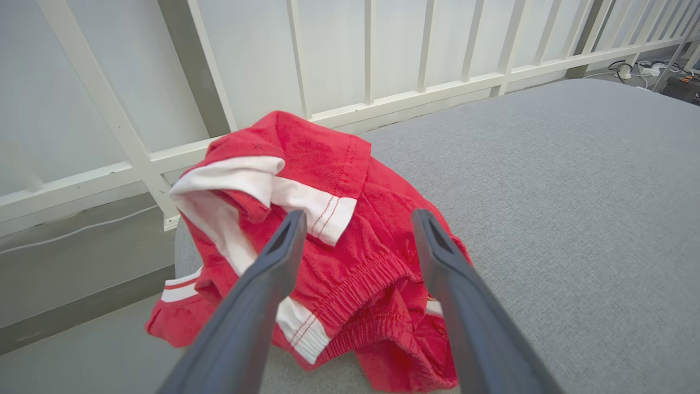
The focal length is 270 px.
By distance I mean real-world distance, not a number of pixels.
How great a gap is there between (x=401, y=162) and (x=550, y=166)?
0.622 feet

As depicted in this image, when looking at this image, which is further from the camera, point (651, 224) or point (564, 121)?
point (564, 121)

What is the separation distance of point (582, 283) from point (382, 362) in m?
0.188

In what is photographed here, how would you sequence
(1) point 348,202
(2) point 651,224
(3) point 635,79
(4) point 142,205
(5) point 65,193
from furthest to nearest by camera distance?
(3) point 635,79
(4) point 142,205
(5) point 65,193
(2) point 651,224
(1) point 348,202

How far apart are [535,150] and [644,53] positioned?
73.64 inches

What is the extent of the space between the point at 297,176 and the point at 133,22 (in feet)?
2.585

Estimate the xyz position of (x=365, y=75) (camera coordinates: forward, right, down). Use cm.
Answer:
(73.6, 4.4, -33.6)

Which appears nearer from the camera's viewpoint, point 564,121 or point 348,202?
point 348,202

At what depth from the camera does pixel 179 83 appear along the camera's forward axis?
75.3cm

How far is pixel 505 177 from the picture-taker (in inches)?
13.03

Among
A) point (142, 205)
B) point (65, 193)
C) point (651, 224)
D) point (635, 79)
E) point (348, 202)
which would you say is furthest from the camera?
point (635, 79)

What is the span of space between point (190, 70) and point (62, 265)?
565mm

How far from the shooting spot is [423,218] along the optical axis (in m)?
0.099

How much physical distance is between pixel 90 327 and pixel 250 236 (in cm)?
68.7

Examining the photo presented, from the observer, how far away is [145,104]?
73.4 centimetres

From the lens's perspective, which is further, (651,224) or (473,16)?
(473,16)

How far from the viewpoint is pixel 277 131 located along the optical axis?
0.184 meters

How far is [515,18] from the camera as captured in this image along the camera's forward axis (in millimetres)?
861

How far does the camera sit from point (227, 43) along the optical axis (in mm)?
706

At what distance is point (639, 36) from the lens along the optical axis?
4.205 ft

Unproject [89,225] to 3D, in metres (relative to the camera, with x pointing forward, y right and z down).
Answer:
(0.696, -0.701, 0.077)

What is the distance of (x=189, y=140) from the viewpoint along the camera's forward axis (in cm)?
84.6

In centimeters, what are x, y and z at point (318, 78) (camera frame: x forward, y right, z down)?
(85.7, -9.9, -38.2)
